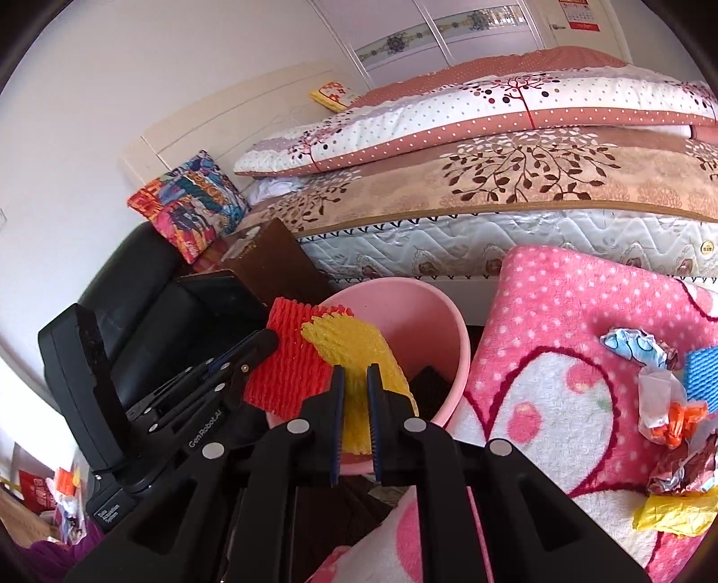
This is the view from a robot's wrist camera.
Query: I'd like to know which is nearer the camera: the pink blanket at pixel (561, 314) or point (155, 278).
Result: the pink blanket at pixel (561, 314)
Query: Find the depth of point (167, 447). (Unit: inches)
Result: 3.6in
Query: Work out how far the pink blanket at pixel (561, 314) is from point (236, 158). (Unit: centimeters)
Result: 133.0cm
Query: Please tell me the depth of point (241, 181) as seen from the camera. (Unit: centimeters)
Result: 103.3cm
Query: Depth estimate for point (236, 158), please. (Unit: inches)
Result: 42.0in
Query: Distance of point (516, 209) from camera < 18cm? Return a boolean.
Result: false
